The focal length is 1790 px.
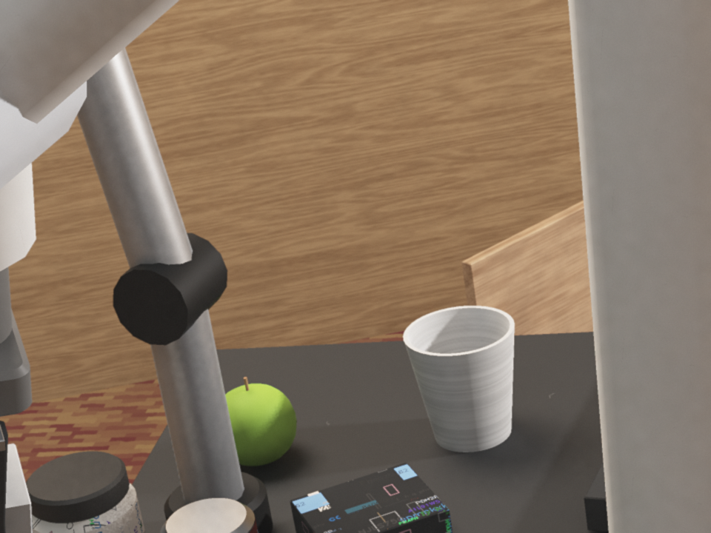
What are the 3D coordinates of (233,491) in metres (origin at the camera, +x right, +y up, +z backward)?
(-0.081, -0.151, -1.196)

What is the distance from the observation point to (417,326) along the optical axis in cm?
129.8

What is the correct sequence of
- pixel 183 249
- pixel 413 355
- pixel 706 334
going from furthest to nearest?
pixel 413 355, pixel 183 249, pixel 706 334

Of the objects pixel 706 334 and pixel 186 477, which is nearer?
pixel 706 334

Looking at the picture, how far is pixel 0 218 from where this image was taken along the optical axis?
753mm

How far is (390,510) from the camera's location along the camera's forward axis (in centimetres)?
117.1

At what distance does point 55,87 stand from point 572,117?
2.714 meters

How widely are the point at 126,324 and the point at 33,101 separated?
43.7 centimetres

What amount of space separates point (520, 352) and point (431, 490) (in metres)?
0.257

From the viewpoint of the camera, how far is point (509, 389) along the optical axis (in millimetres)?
1278

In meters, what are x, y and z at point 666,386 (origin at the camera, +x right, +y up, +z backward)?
(0.122, -0.047, -0.702)

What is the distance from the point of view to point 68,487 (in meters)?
1.016

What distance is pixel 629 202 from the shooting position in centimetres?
67.6

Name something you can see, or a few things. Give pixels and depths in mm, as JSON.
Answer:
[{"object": "jar", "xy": [84, 496], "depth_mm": 1004}]

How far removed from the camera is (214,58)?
3234 mm

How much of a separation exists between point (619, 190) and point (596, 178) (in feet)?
0.041

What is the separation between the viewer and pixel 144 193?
1110mm

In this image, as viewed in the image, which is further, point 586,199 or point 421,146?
point 421,146
